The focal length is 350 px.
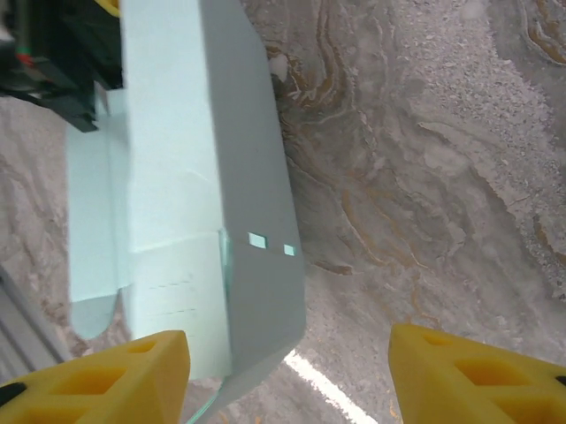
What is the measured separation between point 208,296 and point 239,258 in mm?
17

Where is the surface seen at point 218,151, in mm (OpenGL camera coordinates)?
(-24, 22, -125)

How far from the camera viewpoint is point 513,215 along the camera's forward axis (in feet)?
0.61

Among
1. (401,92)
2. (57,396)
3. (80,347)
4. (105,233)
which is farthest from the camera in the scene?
(80,347)

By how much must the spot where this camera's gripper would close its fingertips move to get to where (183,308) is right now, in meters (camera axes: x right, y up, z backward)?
(-0.034, 0.004, -0.020)

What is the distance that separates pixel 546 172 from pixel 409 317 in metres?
0.11

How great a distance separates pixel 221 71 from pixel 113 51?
0.288ft

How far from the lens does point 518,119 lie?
190mm

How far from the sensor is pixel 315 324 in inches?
8.60

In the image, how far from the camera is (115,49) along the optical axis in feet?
0.61

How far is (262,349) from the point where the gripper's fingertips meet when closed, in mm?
41

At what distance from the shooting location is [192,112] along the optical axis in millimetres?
128

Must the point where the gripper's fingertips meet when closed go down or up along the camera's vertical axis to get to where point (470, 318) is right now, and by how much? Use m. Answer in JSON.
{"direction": "down", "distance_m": 0.023}

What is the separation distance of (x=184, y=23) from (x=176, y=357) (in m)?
0.12

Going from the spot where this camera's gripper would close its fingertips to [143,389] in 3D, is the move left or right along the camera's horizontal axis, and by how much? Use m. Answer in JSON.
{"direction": "left", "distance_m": 0.028}

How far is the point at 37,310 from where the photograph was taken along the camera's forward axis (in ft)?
1.03

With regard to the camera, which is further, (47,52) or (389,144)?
(389,144)

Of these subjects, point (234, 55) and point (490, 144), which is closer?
point (234, 55)

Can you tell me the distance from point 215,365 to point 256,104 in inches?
5.02

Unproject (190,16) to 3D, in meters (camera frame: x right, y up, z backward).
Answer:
(-0.037, 0.079, -0.137)

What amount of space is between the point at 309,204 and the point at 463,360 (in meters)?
0.16

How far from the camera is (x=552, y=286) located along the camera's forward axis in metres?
0.18

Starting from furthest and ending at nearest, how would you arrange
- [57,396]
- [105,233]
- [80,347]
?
[80,347]
[105,233]
[57,396]

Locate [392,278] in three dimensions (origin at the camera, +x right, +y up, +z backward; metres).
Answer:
(0.064, -0.039, -0.205)

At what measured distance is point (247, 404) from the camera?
0.751ft

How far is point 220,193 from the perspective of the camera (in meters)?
0.12

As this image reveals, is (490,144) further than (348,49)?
No
